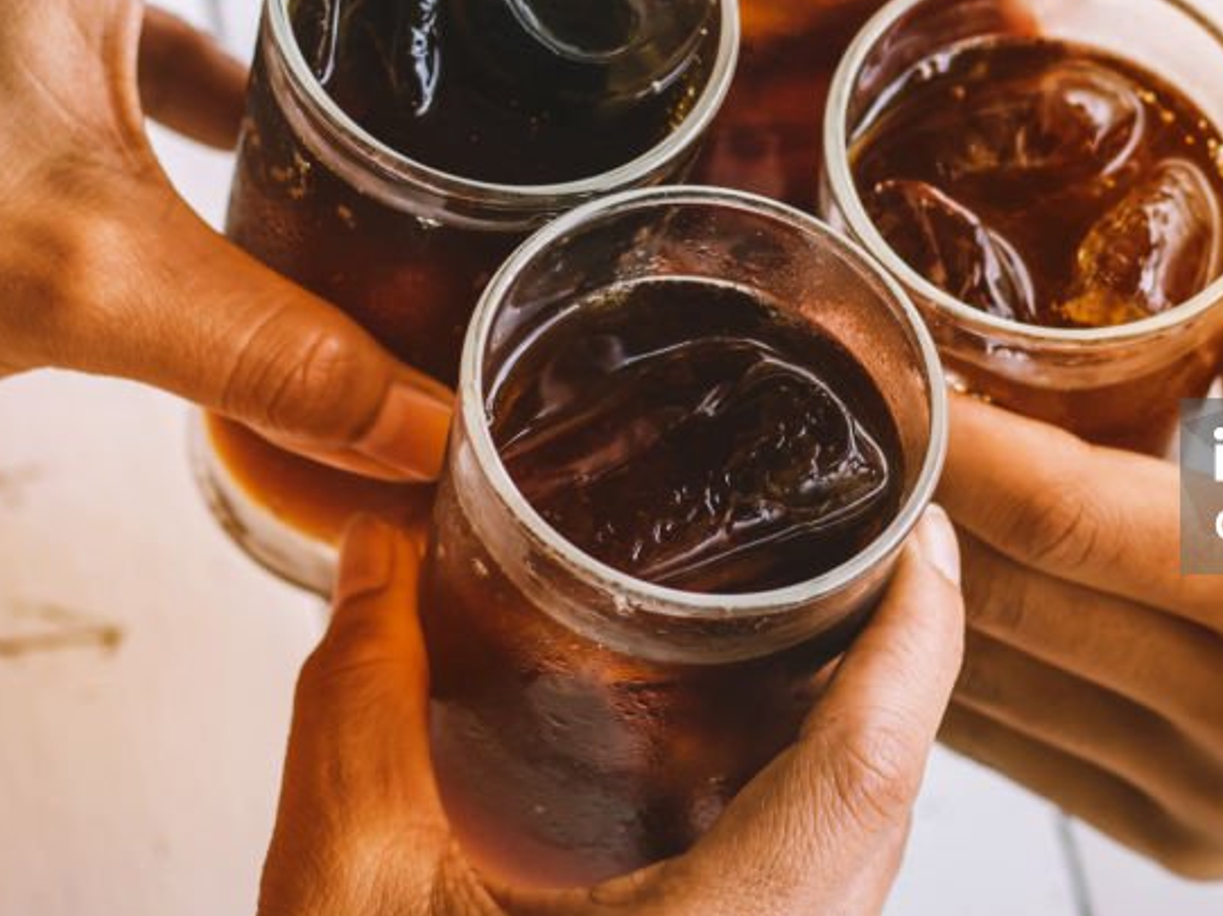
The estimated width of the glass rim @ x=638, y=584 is 6.9 centimeters.
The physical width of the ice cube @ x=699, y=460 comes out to 3.5 centimeters.
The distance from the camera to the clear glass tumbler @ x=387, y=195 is 50.2 centimeters.
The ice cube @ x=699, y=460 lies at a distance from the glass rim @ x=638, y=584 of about 3.8 centimeters.
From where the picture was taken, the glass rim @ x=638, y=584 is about 45.7 centimeters away.
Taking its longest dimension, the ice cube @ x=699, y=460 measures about 5.4 centimeters.
